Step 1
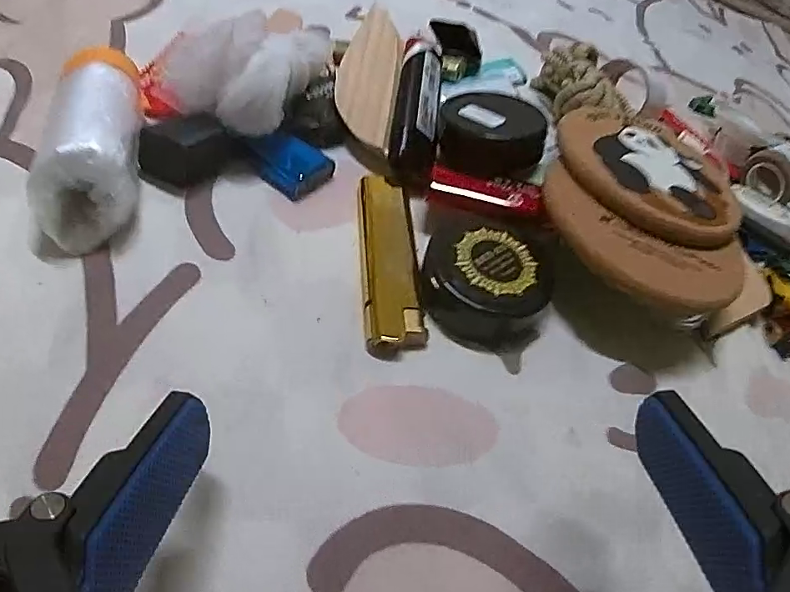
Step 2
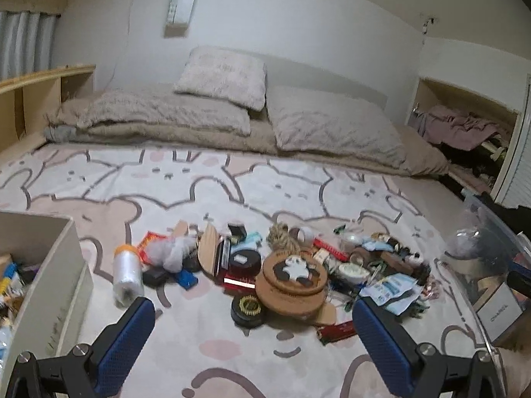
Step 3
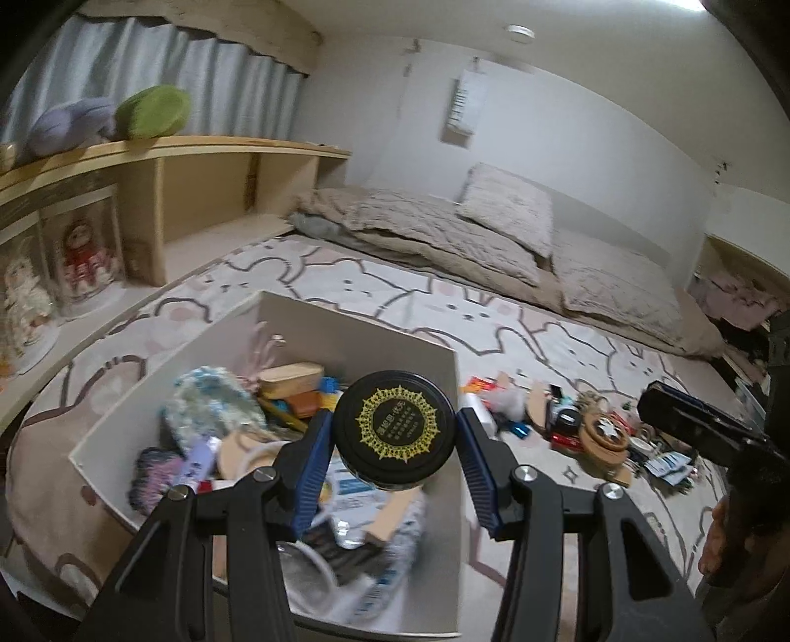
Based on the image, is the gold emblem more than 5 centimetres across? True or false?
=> False
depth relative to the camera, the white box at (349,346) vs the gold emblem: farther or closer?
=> Farther
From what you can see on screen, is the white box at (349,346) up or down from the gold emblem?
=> Up
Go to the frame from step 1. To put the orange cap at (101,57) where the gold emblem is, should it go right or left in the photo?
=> Right
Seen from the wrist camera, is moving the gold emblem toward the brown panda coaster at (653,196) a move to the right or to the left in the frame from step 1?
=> Right
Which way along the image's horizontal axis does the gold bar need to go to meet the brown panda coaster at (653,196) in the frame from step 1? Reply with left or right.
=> Right
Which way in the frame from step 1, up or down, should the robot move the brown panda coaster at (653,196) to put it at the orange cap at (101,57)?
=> Up
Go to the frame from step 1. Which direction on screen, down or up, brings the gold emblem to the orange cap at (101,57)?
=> Up
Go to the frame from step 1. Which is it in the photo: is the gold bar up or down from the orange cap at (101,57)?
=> Down
